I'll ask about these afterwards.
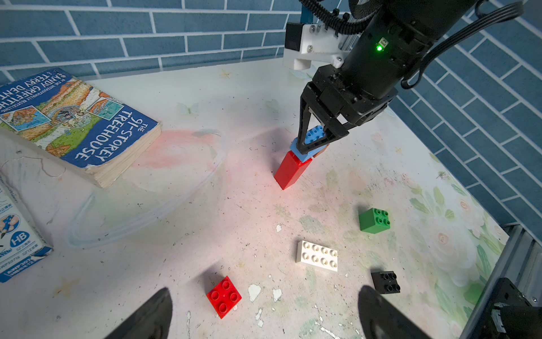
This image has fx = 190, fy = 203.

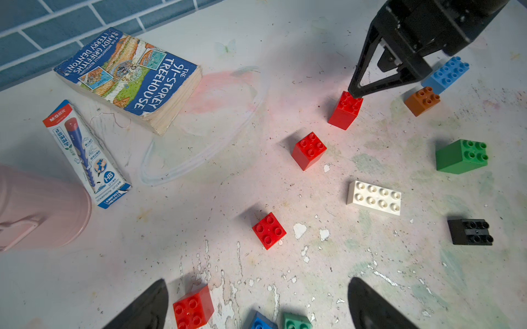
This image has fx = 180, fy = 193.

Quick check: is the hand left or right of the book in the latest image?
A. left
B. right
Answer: B.
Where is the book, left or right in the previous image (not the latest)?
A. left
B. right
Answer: A.
